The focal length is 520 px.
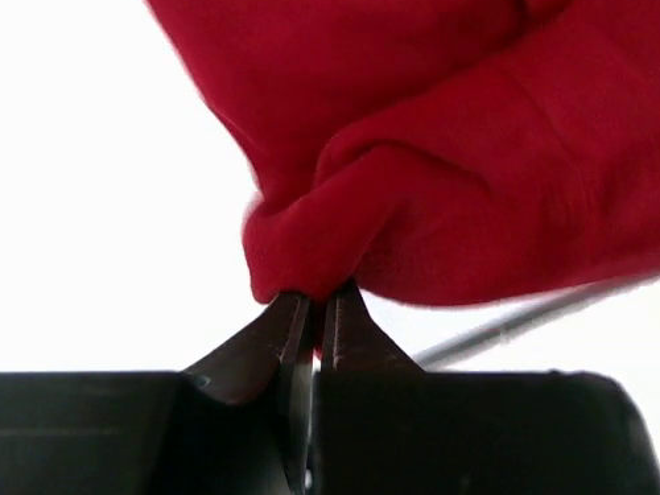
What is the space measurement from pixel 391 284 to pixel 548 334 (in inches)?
6.78

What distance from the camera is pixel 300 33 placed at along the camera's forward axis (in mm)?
175

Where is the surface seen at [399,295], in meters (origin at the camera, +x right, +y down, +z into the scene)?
(0.021, 0.014, 0.156)

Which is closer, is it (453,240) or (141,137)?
(453,240)

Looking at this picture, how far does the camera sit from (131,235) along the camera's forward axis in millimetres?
242

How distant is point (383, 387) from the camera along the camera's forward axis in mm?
34

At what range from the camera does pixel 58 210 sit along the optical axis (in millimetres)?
233

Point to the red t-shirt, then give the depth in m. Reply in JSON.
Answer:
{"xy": [458, 104], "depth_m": 0.148}

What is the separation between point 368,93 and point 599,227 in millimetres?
90

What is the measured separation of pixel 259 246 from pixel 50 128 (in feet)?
0.402

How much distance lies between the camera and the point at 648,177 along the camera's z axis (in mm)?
149

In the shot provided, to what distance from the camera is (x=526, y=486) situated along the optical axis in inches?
1.19

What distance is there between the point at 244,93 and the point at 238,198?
5.9 cm

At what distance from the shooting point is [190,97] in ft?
0.672

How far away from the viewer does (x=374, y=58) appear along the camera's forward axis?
0.179 metres

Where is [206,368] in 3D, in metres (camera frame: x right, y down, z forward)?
(-0.019, 0.019, 0.082)

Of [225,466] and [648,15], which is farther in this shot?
[648,15]

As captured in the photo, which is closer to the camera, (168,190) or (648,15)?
(648,15)
